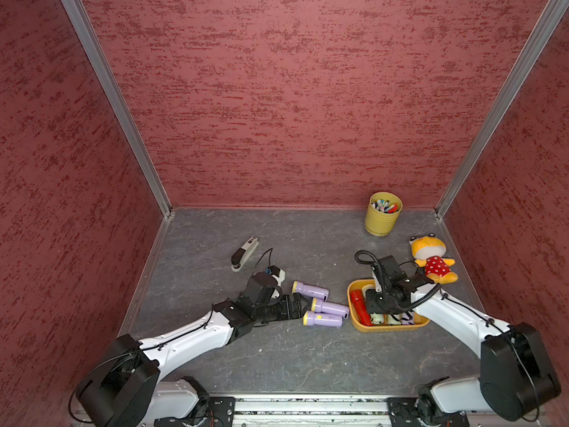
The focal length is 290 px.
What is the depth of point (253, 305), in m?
0.651
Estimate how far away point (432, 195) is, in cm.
121.1
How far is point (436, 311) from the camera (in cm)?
56.3
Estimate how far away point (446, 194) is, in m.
1.188
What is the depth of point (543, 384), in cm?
43.9
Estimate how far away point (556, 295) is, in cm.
72.9
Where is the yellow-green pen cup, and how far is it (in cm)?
(383, 210), 105.1 cm
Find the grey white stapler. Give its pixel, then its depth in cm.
(250, 246), 105.9 cm
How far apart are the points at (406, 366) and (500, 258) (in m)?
0.472
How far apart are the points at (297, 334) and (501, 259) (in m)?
0.699
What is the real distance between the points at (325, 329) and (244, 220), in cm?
55.4
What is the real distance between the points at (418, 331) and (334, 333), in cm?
26.5
